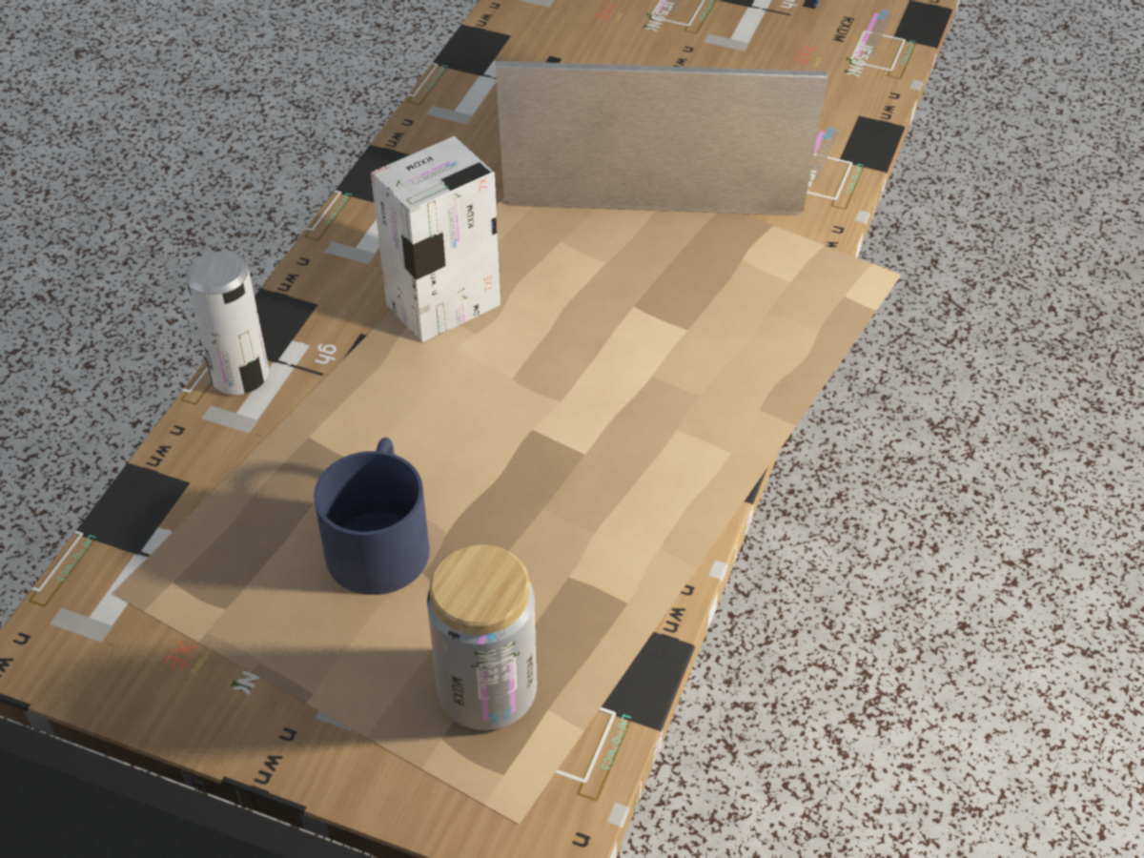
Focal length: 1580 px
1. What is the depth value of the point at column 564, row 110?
4.9 ft
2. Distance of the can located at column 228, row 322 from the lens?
4.5 ft
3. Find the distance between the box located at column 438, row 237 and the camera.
4.6 ft
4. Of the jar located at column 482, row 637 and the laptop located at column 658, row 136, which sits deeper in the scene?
the laptop
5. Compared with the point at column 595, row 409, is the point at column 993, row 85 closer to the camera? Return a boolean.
false
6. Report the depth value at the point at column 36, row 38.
10.2 ft
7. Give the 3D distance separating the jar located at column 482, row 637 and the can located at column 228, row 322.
1.4 ft
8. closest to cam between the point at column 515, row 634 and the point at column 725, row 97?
the point at column 515, row 634
